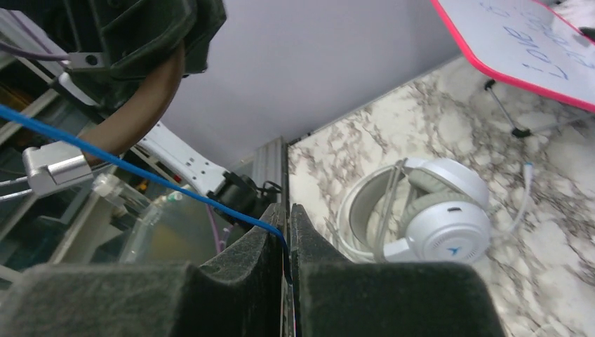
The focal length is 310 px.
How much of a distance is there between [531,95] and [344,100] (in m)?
0.396

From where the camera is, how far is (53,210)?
1.913 meters

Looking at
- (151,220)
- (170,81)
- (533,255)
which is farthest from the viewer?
(151,220)

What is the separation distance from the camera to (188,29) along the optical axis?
140mm

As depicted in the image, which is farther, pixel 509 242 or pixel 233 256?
pixel 509 242

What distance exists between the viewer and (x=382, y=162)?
1.933ft

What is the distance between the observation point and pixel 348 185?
1.965ft

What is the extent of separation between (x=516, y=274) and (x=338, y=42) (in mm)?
559

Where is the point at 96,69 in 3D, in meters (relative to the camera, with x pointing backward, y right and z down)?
(-0.177, -0.119, -0.060)

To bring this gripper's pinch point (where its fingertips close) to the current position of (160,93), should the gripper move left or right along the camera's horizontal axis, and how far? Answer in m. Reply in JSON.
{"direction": "left", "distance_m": 0.074}

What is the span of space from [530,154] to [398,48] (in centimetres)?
38.6

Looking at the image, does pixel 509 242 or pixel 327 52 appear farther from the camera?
pixel 327 52

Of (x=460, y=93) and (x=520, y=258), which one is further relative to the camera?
(x=460, y=93)

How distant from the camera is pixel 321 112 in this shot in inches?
31.87

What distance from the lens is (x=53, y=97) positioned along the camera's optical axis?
2.182 meters

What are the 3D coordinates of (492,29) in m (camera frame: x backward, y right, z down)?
(-0.357, 0.230, -0.168)

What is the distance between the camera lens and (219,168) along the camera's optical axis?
1.859 feet

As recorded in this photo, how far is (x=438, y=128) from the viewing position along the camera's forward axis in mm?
566

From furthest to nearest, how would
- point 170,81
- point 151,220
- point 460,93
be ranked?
point 151,220, point 460,93, point 170,81

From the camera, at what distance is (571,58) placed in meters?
0.371

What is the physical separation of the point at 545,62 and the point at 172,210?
93.0 centimetres

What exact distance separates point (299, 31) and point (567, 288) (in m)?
0.626

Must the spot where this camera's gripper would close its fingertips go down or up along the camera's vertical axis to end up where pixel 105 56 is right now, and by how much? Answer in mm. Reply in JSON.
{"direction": "up", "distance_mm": 85}

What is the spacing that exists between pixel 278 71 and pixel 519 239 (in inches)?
22.83

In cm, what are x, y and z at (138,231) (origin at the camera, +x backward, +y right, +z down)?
(-97.1, -51.6, 19.5)

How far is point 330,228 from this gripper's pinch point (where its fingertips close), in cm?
41.4

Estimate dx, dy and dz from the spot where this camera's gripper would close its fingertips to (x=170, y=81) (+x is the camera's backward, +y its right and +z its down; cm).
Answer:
(-2.4, -6.8, -7.0)
